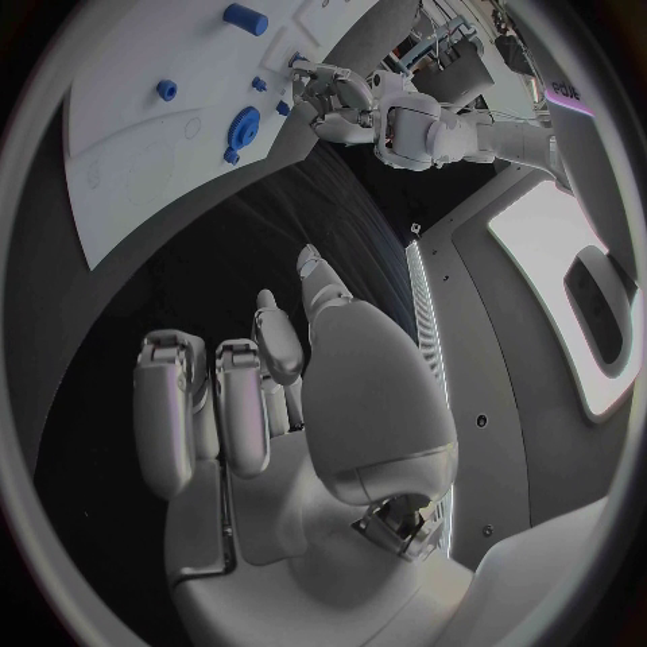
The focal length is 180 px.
What's the 3D distance the spot at pixel (411, 236) to the spot at pixel (460, 391) (meters)? Round it. Number only. 2.3
What's the 3D distance the spot at pixel (467, 196) to the spot at pixel (469, 294) (meters)? Round it. Number only. 1.8
What's the 3D distance the spot at pixel (449, 364) to the spot at pixel (403, 262) (meters)? Round it. Number only. 1.5
How do the spot at pixel (403, 262) and the spot at pixel (449, 364) compare, which is closer to the camera? spot at pixel (449, 364)
please estimate depth for the spot at pixel (467, 196)
I need it in meters. Round it. Number only. 2.1
What's the distance from my viewpoint to the spot at pixel (410, 227) (meters)? Round it. Number only. 2.6
